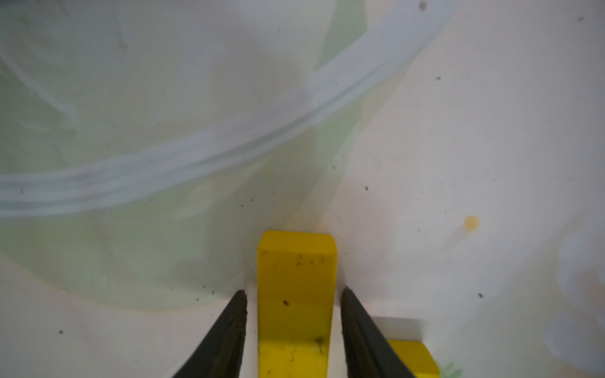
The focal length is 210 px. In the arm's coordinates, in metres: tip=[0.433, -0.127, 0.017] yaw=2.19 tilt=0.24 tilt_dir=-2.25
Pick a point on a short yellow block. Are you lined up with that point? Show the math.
Short yellow block: at (296, 277)
Spot straight below the gripper: (296, 302)
Offset right in the image ≈ 0.001 m
Offset up in the image ≈ 0.020 m
Image right, in the arm's axes = (cos(yaw), sin(yaw)) = (cos(2.19), sin(2.19)) = (-0.580, 0.814)
Image up, in the arm's axes = (-sin(yaw), cos(yaw)) = (-0.814, -0.580)
Move = offset right · image right + offset up · image up = 0.001 · (-0.580, 0.814) + 0.020 · (-0.814, -0.580) = (-0.017, -0.011) m
Goal = tip + move = (0.433, -0.127) + (-0.017, -0.011) = (0.416, -0.138) m
Distance to move = √((-0.017)² + (-0.011)²) = 0.02025 m
Lined up (within 0.02 m)? 0.02025 ≥ 0.02, so no
